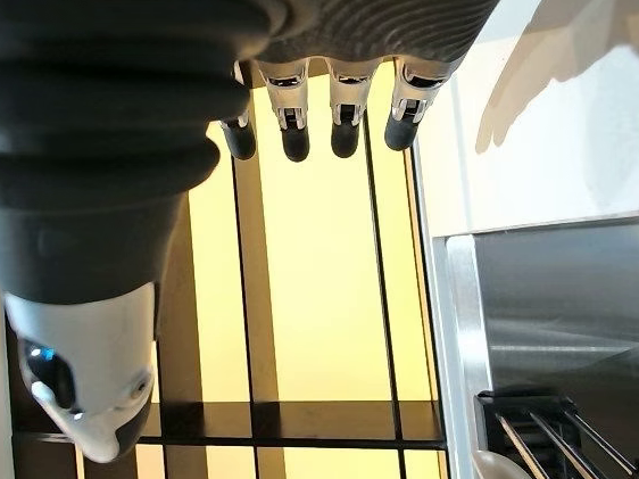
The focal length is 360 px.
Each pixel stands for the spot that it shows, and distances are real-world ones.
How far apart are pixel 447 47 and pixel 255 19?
0.053 m

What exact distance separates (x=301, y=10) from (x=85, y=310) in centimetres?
6.6

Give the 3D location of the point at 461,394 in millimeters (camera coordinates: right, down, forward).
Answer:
(156, 172, 411)

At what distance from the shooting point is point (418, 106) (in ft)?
0.456

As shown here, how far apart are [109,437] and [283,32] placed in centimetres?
9.1

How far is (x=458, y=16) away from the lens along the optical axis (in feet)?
0.264

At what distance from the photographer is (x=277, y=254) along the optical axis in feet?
2.178

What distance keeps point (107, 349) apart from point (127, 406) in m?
0.017

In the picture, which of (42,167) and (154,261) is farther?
(154,261)

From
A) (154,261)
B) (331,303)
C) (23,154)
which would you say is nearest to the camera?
(23,154)

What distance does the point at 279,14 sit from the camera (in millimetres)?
65

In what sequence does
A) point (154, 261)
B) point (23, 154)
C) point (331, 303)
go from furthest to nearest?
point (331, 303) → point (154, 261) → point (23, 154)

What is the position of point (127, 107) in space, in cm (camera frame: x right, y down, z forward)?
(-2.6, -1.8, 4.8)

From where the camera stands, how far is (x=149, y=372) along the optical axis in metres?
0.077

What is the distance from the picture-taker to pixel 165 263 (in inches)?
2.89

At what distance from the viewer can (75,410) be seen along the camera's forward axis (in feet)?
0.216

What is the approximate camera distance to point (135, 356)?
70mm

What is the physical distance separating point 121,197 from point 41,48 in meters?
0.020

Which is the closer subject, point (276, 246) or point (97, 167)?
point (97, 167)

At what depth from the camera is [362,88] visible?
0.137 m

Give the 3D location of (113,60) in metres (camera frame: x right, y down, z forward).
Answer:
(-0.027, -0.023, 0.046)

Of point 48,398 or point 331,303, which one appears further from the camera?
point 331,303

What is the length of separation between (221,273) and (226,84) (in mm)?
643
